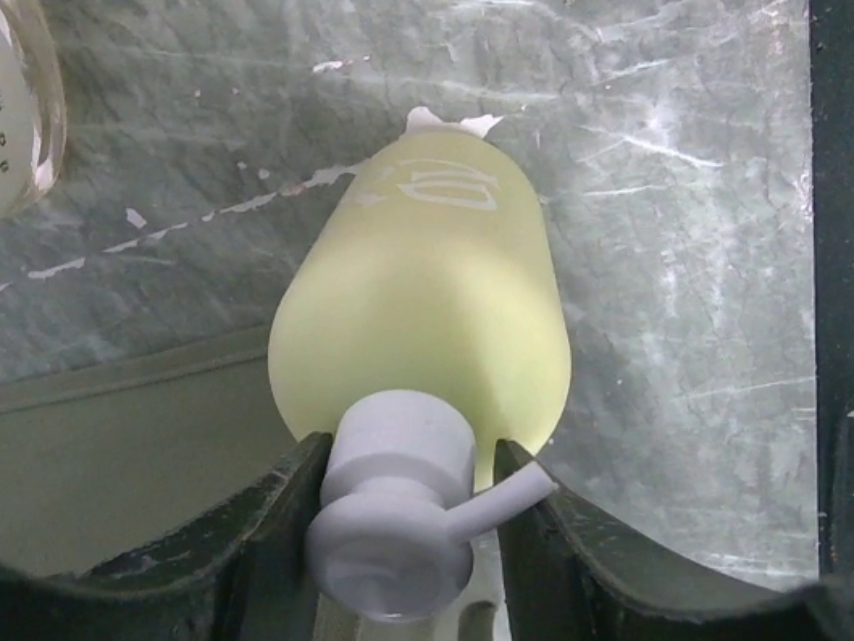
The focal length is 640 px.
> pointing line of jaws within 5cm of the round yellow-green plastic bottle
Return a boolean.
true
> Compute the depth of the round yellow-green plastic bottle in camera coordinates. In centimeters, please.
13.8cm
